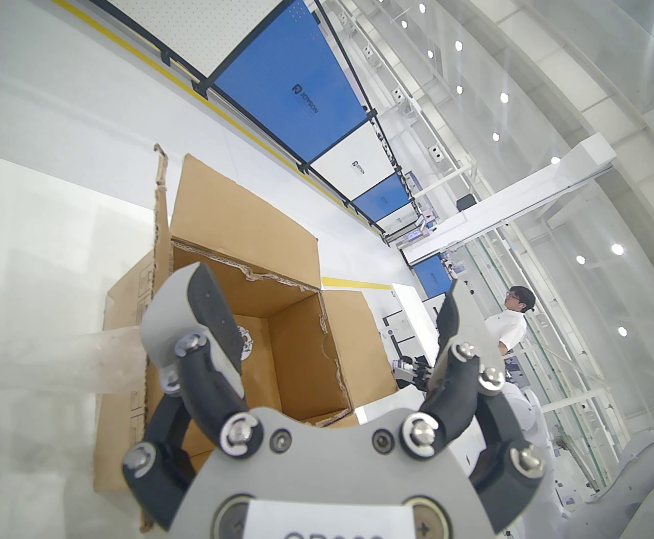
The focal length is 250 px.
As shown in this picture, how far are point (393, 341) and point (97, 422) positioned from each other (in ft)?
10.287

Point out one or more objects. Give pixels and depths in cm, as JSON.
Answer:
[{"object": "box", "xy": [286, 326], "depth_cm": 51.4}]

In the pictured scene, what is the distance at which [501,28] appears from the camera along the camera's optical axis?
5.047 m

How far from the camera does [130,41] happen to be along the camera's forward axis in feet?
4.691

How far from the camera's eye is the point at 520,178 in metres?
5.804

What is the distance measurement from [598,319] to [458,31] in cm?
788.6

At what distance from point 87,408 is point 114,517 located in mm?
120

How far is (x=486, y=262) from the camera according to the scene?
6855 millimetres

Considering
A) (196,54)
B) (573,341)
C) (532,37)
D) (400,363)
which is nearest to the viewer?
(400,363)

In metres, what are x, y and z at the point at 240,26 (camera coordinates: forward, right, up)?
(1.635, -0.666, 1.753)

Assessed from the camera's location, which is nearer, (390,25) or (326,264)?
(326,264)

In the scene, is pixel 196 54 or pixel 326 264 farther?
pixel 326 264

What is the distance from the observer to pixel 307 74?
6.899 feet

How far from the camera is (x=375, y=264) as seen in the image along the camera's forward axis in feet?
14.086

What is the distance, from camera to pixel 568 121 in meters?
4.819

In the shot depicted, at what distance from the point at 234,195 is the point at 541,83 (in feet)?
25.558

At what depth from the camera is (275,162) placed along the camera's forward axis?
257.7cm

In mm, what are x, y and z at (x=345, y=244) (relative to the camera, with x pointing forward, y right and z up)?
(3353, 180, 342)
